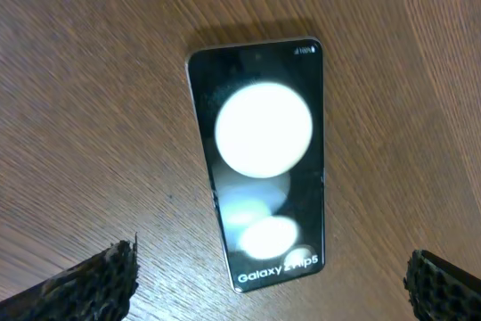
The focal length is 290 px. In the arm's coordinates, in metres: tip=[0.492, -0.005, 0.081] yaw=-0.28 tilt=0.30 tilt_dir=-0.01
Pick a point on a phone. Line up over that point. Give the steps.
Phone: at (256, 80)
Where the gripper would land: (235, 169)
Error right in the image ≈ 0.013 m
Error up in the image ≈ 0.050 m
Image right, in the arm's axes = (cos(yaw), sin(yaw)) = (cos(-0.28), sin(-0.28)) = (0.961, -0.276)
Image up, in the arm's axes = (-sin(yaw), cos(yaw)) = (0.276, 0.961)
Move = error right * image right + error up * image up = 0.013 * (0.961, -0.276) + 0.050 * (0.276, 0.961) = (0.026, 0.044) m
Target = tip + move = (0.492, -0.005) + (0.026, 0.044) = (0.518, 0.039) m
Length of the move = sqrt(0.026^2 + 0.044^2) = 0.051 m
Already lined up (within 0.02 m)? 0.051 >= 0.02, so no
